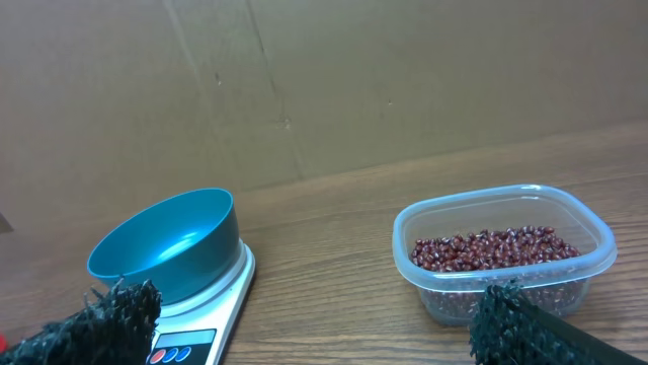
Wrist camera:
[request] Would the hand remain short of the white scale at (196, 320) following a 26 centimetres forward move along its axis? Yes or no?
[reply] No.
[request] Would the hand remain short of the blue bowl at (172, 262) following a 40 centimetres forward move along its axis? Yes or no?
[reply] No.
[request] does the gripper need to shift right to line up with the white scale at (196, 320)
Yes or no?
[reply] No.
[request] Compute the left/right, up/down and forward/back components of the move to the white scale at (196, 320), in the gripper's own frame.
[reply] Left 13.1 centimetres; down 20.4 centimetres; forward 17.8 centimetres.
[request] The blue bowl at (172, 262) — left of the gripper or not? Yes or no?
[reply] Yes.
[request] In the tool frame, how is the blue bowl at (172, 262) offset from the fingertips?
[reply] Left 14.4 centimetres; down 13.1 centimetres; forward 18.2 centimetres.
